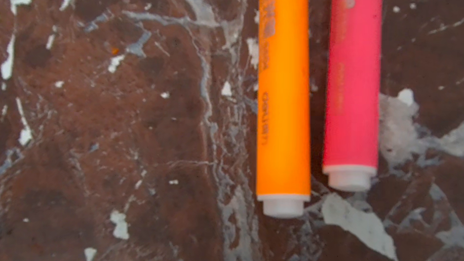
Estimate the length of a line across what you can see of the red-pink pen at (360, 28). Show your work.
True size ~ 1.5 cm
Edge pixels: (331, 27), (381, 30)
Apparent size = sqrt((381 - 331)**2 + (30 - 27)**2) = 50 px
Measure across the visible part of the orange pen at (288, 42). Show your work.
True size ~ 1.5 cm
Edge pixels: (258, 42), (308, 42)
Apparent size = 308 - 258 = 50 px
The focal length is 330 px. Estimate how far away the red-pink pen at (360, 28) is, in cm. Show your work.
Depth = focal length * true size / apparent size = 330 * 1.5 / 50 = 9.9 cm
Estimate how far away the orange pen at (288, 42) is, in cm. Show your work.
Depth = focal length * true size / apparent size = 330 * 1.5 / 50 = 9.9 cm
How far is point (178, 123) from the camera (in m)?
0.108
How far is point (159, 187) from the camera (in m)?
0.105
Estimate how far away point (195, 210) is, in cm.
10.4
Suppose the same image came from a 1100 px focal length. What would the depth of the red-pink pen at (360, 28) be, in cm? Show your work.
Depth = focal length * true size / apparent size = 1100 * 1.5 / 50 = 33.0 cm
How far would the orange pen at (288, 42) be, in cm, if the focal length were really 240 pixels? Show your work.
Depth = focal length * true size / apparent size = 240 * 1.5 / 50 = 7.2 cm
